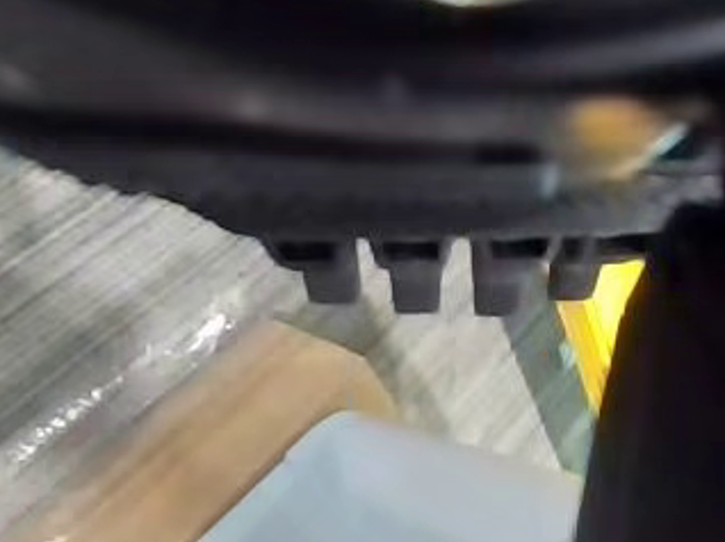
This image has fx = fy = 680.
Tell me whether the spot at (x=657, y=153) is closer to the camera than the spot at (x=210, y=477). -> Yes.
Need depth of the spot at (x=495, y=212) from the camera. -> Roughly 0.065m.
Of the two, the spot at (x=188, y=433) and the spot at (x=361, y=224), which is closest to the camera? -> The spot at (x=361, y=224).
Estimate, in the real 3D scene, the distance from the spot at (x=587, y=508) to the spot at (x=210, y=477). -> Roughly 0.544m.
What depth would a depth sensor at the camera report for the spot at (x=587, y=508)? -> Roughly 0.059m.
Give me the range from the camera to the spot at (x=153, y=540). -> Roughly 0.532m.
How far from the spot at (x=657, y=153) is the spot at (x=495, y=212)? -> Roughly 0.017m.
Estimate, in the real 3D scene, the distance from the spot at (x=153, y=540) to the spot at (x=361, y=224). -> Roughly 0.533m.
